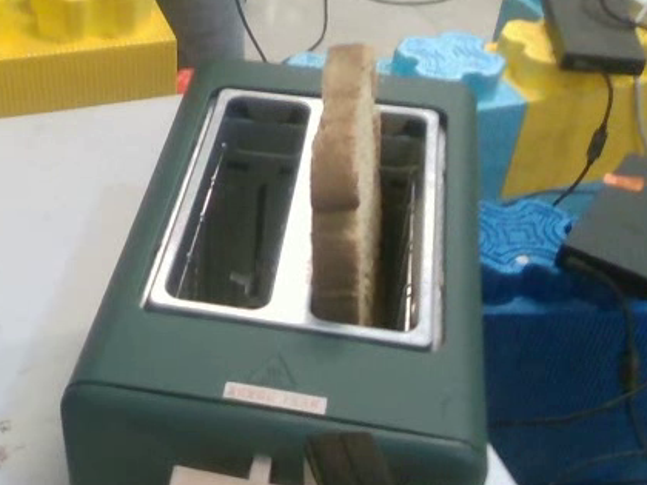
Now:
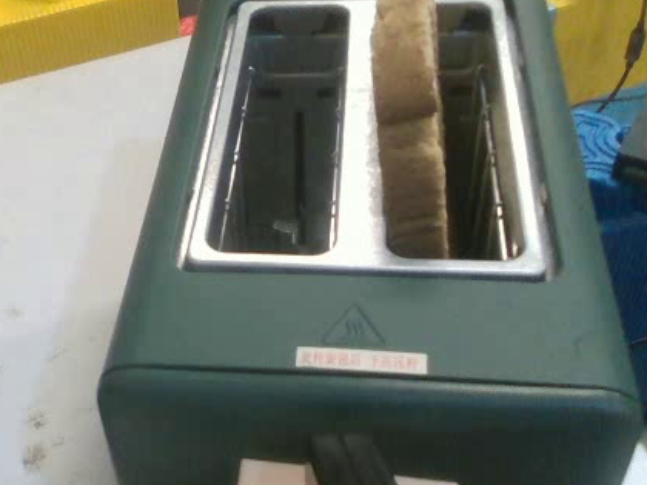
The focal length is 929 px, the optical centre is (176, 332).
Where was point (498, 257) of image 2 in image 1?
[401, 328]
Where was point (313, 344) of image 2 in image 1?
[239, 380]
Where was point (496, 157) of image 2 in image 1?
[414, 246]
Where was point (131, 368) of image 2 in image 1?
[92, 384]
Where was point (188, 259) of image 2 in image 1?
[149, 301]
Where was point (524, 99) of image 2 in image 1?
[442, 200]
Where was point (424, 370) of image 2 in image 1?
[323, 411]
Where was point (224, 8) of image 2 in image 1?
[207, 91]
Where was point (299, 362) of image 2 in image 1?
[226, 394]
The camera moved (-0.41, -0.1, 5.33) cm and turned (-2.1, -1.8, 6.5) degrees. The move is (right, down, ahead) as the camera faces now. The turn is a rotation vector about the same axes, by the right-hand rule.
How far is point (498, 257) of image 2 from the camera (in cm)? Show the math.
Match in image 1: (401, 328)
Lens distortion: small
Without the rotation = (401, 328) rotated by (2.1, 1.8, -6.5) degrees = (429, 266)
Shift in x = 429 - 498 = -69 px
Pixels from centre = 429 - 176 = 253 px
Depth = (focal length × move right - pixels from centre × move ahead) / shift = (929 × (-0.41) - 253 × 5.33) / (-69) = (-380.89 - 1348.49) / (-69) = -1729.38 / (-69) = 25.1 cm
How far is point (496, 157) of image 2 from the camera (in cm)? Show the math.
Match in image 1: (414, 246)
Lens distortion: small
Without the rotation = (414, 246) rotated by (2.1, 1.8, -6.5) degrees = (433, 182)
Shift in x = 433 - 496 = -63 px
Pixels from centre = 433 - 176 = 257 px
Depth = (focal length × move right - pixels from centre × move ahead) / shift = (929 × (-0.41) - 257 × 5.33) / (-63) = (-380.89 - 1369.81) / (-63) = -1750.7 / (-63) = 27.8 cm
